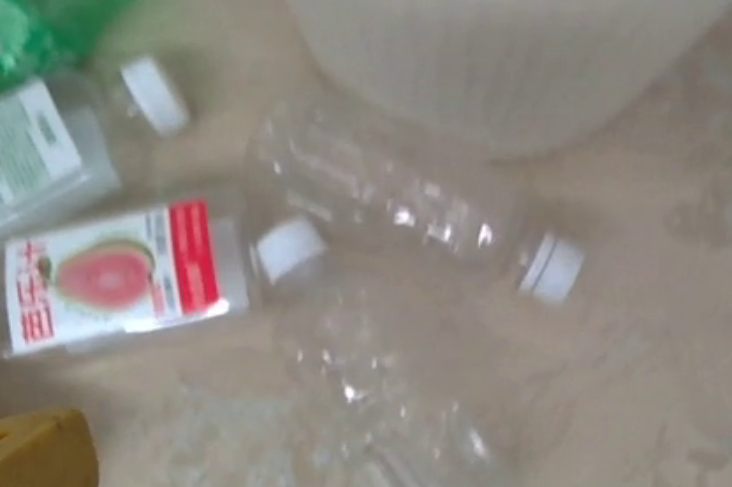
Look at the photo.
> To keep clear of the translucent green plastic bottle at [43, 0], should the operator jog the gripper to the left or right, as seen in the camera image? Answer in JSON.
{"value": "right"}
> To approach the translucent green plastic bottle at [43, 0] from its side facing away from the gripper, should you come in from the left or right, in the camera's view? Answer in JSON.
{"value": "left"}
